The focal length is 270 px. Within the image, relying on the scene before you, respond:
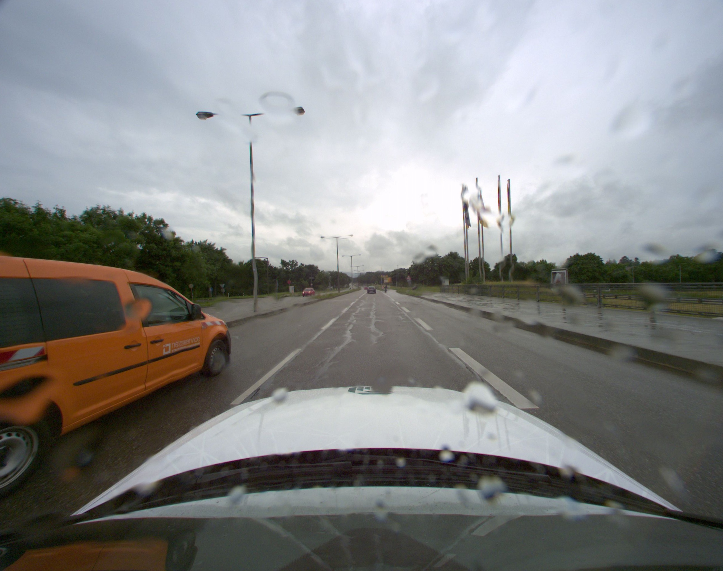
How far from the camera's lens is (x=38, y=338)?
2168mm

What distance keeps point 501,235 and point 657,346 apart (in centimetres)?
4655

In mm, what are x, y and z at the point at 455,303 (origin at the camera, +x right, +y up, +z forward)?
(5946, -1269, 17979)

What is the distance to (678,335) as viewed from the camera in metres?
6.00

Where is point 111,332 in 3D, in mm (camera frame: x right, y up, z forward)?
(-2650, -496, 2806)

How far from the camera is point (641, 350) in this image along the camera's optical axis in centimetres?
526

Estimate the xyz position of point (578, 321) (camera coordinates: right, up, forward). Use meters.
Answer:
(6.48, -1.15, 8.28)

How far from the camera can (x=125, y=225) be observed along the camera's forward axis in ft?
78.1

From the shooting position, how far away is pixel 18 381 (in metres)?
2.04

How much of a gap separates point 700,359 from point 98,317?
8329 mm

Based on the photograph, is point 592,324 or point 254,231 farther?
point 254,231

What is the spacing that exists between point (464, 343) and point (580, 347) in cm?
249

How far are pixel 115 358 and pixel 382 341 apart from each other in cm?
539

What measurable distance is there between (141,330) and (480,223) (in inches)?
2057

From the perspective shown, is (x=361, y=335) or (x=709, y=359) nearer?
(x=709, y=359)

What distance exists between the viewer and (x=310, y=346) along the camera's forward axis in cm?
667

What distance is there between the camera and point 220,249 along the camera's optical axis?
69.7 meters

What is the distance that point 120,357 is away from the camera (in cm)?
286

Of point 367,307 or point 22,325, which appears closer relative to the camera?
point 22,325

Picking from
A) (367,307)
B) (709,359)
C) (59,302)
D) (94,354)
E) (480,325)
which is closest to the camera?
(59,302)

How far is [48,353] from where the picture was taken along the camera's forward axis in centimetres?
224

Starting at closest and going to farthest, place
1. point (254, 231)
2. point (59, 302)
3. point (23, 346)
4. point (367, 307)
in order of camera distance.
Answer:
1. point (23, 346)
2. point (59, 302)
3. point (254, 231)
4. point (367, 307)

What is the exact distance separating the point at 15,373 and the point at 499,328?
393 inches
